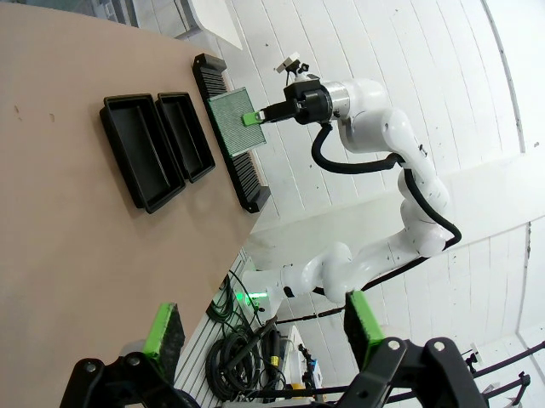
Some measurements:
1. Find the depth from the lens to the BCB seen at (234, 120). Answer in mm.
Looks like 554 mm.
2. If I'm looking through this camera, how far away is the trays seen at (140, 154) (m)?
Somewhere near 0.484 m.
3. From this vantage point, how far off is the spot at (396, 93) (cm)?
179.2 cm or so.
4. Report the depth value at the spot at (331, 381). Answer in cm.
It's 278.9 cm away.
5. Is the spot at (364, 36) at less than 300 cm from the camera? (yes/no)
yes
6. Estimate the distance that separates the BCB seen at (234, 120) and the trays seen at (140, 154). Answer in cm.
They're about 18.4 cm apart.
